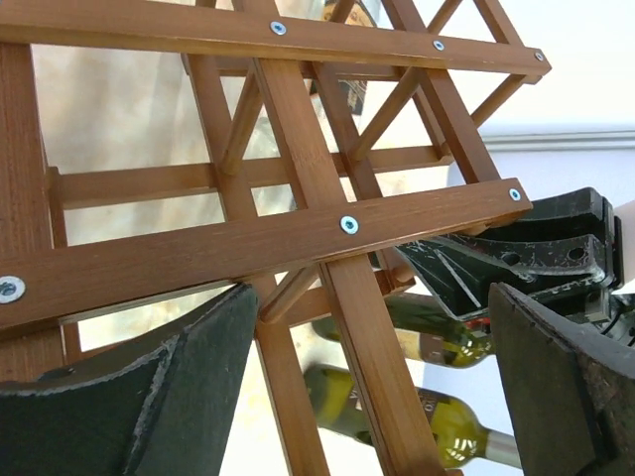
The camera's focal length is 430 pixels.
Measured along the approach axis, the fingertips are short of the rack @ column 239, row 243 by 0.9 cm.
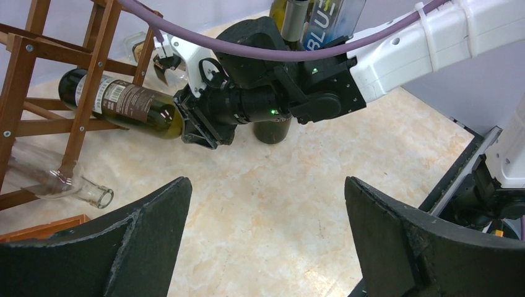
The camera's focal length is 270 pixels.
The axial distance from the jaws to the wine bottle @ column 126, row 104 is 23.7 cm.
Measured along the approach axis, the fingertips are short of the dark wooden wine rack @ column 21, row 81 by 17.6 cm.
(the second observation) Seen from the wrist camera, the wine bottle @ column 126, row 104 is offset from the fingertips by 21.8 cm to the left.
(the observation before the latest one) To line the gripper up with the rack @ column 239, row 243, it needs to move 4.3 cm to the left.
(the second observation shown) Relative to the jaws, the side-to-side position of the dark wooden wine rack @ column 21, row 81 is 28.5 cm to the left.
